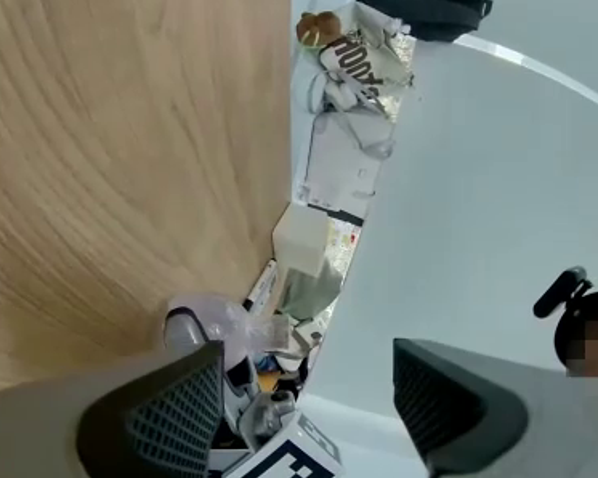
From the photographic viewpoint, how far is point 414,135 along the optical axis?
0.81m

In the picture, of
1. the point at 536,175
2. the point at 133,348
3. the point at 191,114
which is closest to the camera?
the point at 191,114

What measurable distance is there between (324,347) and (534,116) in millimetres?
1341

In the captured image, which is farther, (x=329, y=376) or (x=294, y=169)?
(x=329, y=376)

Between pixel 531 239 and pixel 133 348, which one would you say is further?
pixel 531 239

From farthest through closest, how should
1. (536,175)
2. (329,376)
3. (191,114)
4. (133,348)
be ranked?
(329,376) → (536,175) → (133,348) → (191,114)

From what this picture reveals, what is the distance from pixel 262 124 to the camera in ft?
0.97

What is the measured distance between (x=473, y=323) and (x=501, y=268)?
0.841 feet

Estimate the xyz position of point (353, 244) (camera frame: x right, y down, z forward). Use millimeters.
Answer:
(216, 23, 945)

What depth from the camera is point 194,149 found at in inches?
8.01

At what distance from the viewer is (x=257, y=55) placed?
22.5cm

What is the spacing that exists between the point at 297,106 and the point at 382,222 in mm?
522

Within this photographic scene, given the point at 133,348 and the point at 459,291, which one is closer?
the point at 133,348

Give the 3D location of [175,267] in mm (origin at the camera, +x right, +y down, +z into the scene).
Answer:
(-125, 29, 234)

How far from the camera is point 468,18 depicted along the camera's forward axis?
1.749ft

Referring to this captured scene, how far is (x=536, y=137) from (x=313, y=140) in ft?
2.95

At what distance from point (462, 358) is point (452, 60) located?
3.735 feet

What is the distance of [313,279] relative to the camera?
2.834ft

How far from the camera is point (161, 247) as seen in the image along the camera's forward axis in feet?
0.68

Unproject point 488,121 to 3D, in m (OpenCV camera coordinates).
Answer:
(0.726, -0.451, 0.713)

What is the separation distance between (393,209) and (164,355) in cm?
91.2

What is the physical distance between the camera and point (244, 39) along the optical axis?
0.639 ft

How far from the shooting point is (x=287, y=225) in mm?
494
